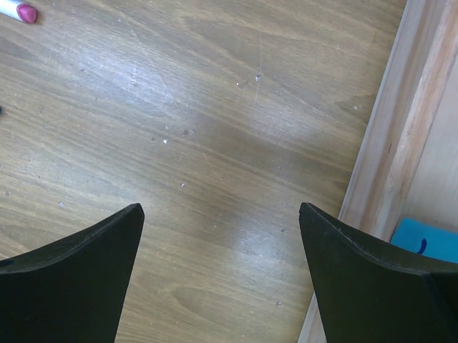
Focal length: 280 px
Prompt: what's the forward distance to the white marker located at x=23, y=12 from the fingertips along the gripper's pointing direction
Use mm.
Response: 139 millimetres

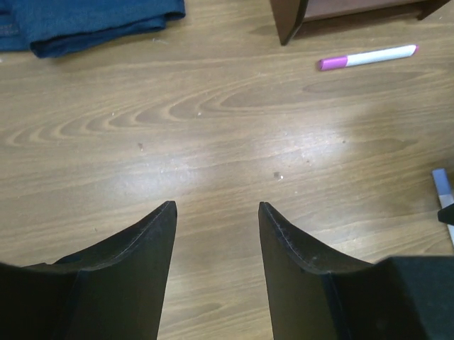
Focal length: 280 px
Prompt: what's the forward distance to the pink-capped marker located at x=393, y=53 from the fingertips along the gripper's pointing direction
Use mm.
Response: 233 millimetres

